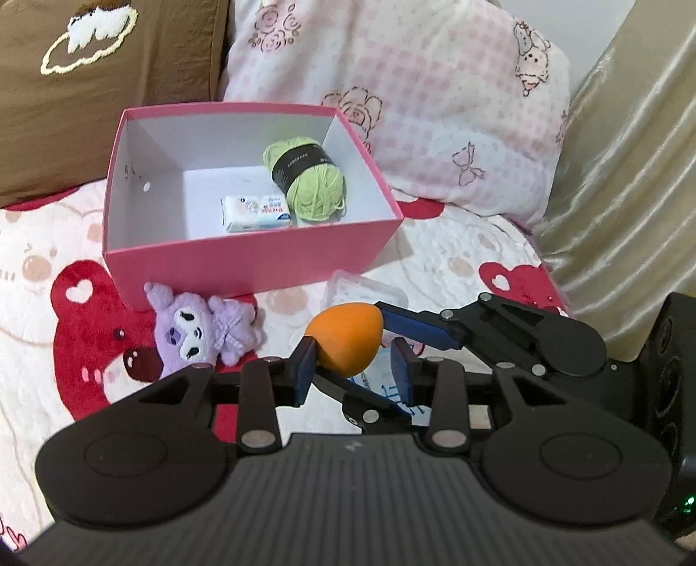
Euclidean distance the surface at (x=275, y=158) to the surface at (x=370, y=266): 186 mm
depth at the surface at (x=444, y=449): 58 mm
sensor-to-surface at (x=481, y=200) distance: 541 mm
